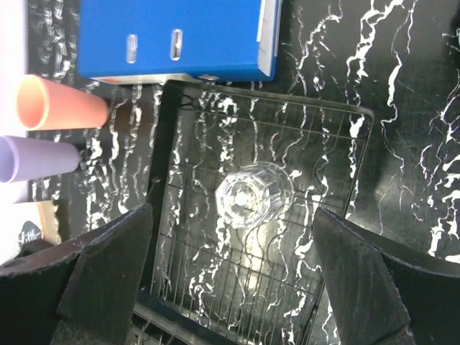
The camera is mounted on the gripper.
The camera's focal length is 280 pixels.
Q1. Is the blue binder closer to the image's left edge than to its right edge?
A1. Yes

Q2. Which way should I push the blue binder to get it farther from the salmon-pink cup: right or left, from the camera's view?
A2. Right

Q3. Say someone nudges the salmon-pink cup straight away from the middle of the picture. Would it slide left or right?
A3. Left

